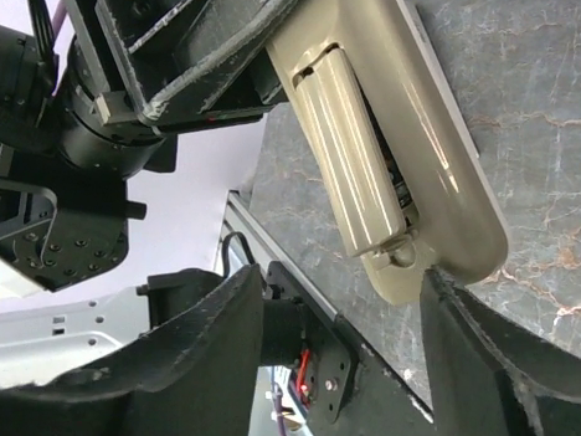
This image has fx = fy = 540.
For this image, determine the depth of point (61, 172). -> Looks like 0.292 m.
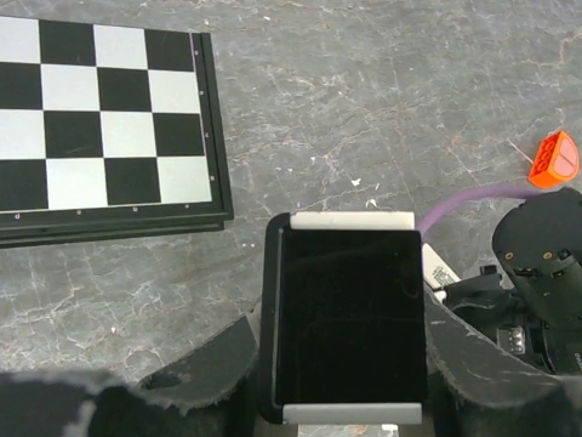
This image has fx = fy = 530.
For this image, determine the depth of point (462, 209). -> Looks like 0.524 m.
